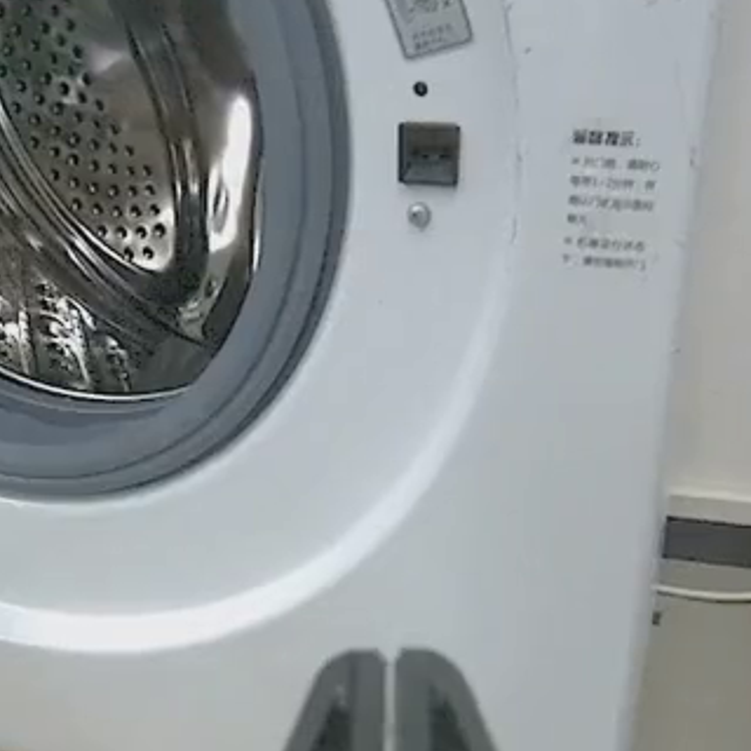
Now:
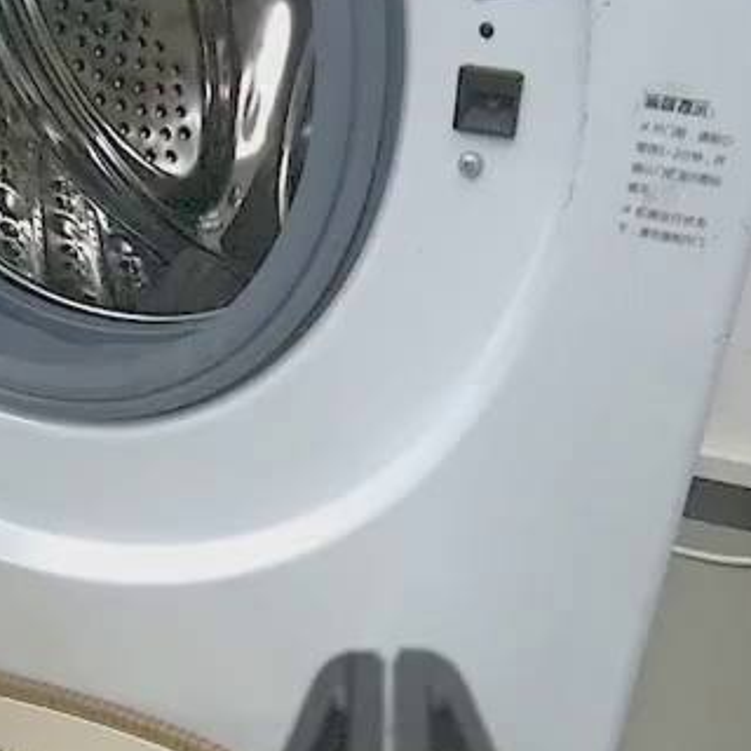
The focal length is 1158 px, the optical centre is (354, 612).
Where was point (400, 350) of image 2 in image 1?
[370, 399]
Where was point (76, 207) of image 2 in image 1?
[60, 308]
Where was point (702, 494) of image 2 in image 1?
[687, 530]
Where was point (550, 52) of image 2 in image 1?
[481, 103]
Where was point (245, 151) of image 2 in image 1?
[218, 243]
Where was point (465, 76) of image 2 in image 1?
[405, 132]
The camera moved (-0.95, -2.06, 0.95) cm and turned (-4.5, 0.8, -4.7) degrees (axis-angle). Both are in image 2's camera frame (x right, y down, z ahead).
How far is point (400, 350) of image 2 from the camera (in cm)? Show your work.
In image 1: (370, 399)
Lens distortion: small
Without the rotation = (370, 399) rotated by (4.5, -0.8, 4.7) degrees = (375, 305)
Parallax in y = 305 - 350 = -45 px
Pixels from centre = 305 - 612 = -307 px
Depth = (focal length · move down - pixels from centre · move ahead) / parallax = (1158 · (-2.06) - (-307) · 0.95) / (-45) = (-2385.48 - (-291.65)) / (-45) = -2093.83 / (-45) = 46.5 cm
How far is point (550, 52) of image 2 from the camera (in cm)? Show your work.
In image 1: (481, 103)
Lens distortion: small
Without the rotation = (481, 103) rotated by (4.5, -0.8, 4.7) degrees = (516, 4)
Parallax in y = 4 - 52 = -48 px
Pixels from centre = 4 - 612 = -608 px
Depth = (focal length · move down - pixels from centre · move ahead) / parallax = (1158 · (-2.06) - (-608) · 0.95) / (-48) = (-2385.48 - (-577.6)) / (-48) = -1807.88 / (-48) = 37.7 cm
